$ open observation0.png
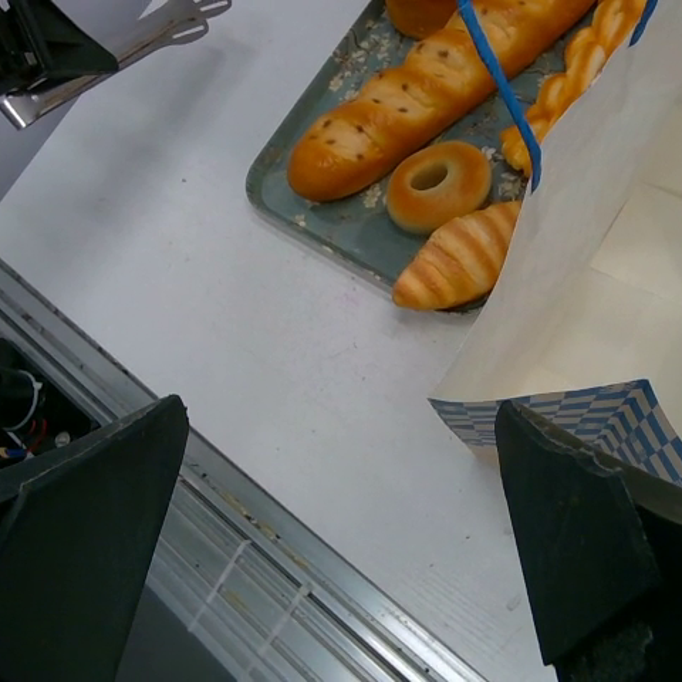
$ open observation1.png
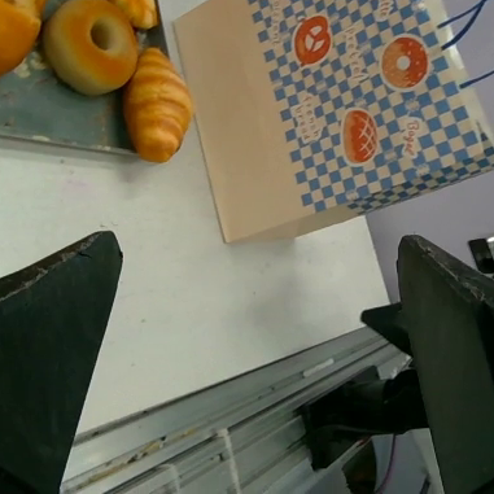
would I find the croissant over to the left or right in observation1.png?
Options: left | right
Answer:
left
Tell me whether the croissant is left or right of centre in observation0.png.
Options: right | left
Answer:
right
